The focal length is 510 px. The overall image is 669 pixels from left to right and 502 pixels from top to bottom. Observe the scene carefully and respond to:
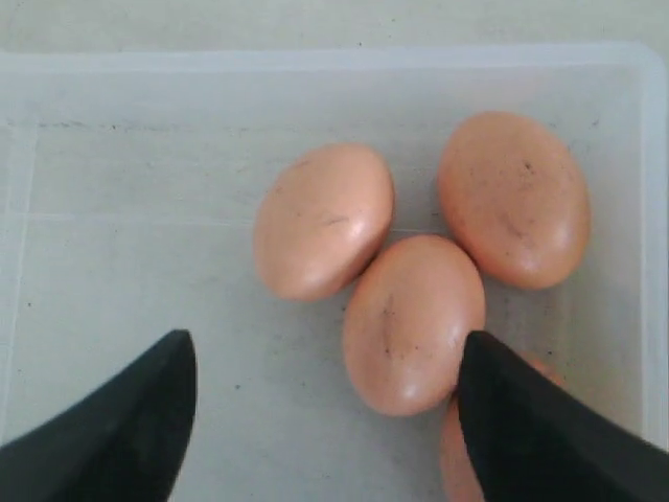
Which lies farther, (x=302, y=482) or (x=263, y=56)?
(x=302, y=482)

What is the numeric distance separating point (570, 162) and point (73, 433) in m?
0.14

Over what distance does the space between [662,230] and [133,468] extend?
124mm

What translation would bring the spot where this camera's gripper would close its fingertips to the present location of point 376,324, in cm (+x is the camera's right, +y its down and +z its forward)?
(1.3, -0.4, 3.1)

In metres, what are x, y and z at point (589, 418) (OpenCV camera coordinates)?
(0.041, 0.030, 0.082)

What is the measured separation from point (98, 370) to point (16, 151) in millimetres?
101

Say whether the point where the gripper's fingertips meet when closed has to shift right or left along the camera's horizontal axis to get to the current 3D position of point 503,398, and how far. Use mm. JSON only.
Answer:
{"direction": "right", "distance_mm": 32}

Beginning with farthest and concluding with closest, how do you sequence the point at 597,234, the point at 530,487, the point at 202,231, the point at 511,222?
the point at 202,231 → the point at 597,234 → the point at 511,222 → the point at 530,487

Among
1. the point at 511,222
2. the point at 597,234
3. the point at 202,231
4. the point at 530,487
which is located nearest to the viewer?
the point at 530,487

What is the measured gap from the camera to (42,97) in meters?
0.19

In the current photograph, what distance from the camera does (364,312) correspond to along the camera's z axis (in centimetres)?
15.5

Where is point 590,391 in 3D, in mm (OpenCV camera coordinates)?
(86, 54, 173)

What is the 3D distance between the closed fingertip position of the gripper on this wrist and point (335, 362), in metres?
0.08

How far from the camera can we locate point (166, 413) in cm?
10.0

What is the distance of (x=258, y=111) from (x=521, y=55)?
9.3 centimetres

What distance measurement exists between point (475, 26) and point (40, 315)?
211 mm

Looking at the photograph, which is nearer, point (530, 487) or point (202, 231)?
point (530, 487)

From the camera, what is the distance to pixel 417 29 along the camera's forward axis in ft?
0.67

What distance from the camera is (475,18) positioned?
20.0cm

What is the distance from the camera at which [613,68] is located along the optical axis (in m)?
0.13

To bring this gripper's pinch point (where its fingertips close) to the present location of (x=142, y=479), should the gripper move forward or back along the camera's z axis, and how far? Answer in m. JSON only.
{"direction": "back", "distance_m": 0.030}

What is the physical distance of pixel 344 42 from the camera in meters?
0.21

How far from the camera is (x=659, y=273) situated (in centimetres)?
12.4

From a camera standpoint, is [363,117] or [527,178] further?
[363,117]

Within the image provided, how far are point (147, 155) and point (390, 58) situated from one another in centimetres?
11.9

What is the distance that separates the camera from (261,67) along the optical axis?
5.90 inches

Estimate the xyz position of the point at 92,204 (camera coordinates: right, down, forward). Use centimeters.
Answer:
(-10.1, -1.0, 21.8)
